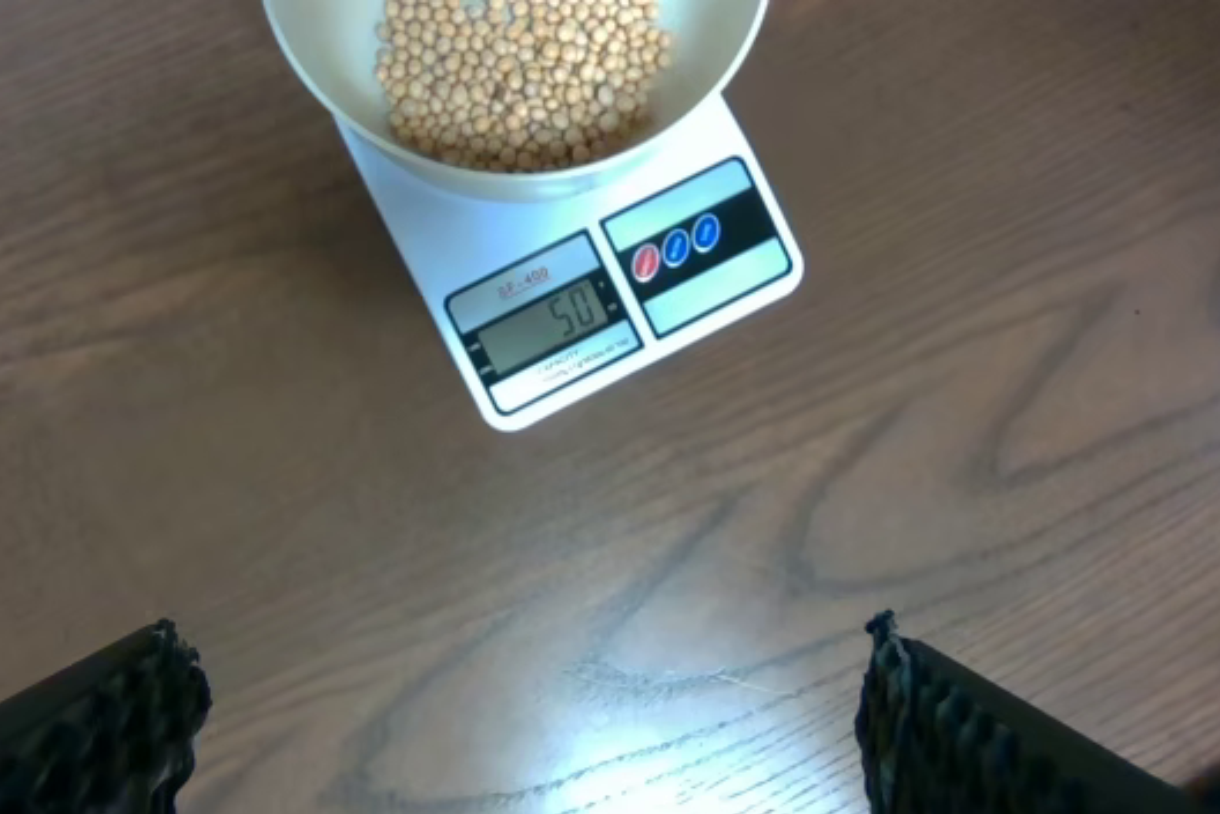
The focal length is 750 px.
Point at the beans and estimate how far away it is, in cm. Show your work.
Pixel: (523, 72)
Endpoints: (380, 85), (657, 85)
Span in the image = 657 - 380 = 277 px
True span ~ 10.8 cm
Distance from the camera = focal length * true span / span in the image = 750 * 10.8 / 277 = 29.2 cm
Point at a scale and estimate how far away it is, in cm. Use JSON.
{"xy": [719, 287], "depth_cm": 31.7}
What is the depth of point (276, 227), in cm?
33.2
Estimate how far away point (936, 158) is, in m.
0.341
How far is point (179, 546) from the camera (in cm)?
31.8
